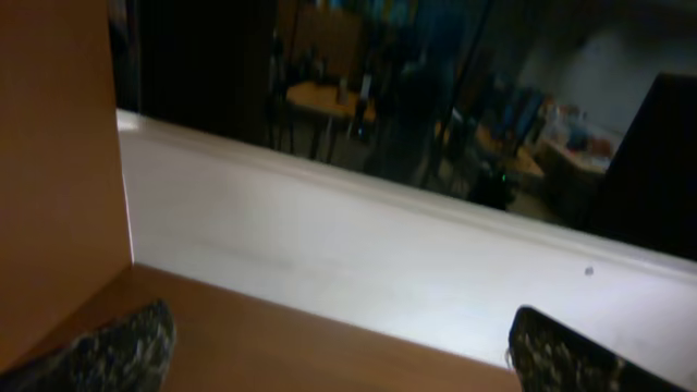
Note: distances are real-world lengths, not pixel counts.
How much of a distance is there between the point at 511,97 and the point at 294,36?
0.44 metres

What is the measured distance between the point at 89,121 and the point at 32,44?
0.17 metres

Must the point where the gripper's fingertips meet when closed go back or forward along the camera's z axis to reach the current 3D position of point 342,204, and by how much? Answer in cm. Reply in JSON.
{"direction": "forward", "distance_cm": 66.7}

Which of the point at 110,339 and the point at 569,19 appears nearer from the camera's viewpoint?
the point at 110,339

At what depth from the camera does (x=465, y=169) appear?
76.1 cm

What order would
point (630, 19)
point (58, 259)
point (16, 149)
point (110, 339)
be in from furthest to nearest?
1. point (58, 259)
2. point (630, 19)
3. point (16, 149)
4. point (110, 339)

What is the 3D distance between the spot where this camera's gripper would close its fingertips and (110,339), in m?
0.05

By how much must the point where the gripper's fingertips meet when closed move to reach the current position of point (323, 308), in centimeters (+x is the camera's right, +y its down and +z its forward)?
(-6.4, 25.0, 80.9)

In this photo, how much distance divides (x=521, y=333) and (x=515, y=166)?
72.2 cm

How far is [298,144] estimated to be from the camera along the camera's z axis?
772mm

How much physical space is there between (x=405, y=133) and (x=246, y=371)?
1.969 ft

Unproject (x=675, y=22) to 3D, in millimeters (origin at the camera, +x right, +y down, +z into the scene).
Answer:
(562, -302, 605)

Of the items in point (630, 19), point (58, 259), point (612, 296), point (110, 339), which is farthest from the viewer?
point (612, 296)

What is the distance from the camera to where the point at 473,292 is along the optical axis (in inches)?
31.85

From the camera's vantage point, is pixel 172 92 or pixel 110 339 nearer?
pixel 110 339

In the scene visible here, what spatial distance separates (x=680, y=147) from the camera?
0.64 metres

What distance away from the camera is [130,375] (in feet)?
0.26

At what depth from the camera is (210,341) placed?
0.78 metres

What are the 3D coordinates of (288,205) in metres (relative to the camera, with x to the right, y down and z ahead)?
(-0.136, 0.017, 0.786)

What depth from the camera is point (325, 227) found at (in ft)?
2.61

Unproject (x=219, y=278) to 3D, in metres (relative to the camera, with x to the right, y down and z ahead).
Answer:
(-0.337, 0.209, 0.915)

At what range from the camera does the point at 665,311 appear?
0.75 m

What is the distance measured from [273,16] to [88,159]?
1.560ft

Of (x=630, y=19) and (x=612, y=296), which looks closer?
(x=630, y=19)

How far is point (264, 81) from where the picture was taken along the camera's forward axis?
2.372ft

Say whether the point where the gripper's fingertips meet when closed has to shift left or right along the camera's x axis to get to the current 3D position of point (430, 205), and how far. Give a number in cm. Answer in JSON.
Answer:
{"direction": "right", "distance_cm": 17.0}

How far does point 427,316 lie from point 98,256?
2.578 ft
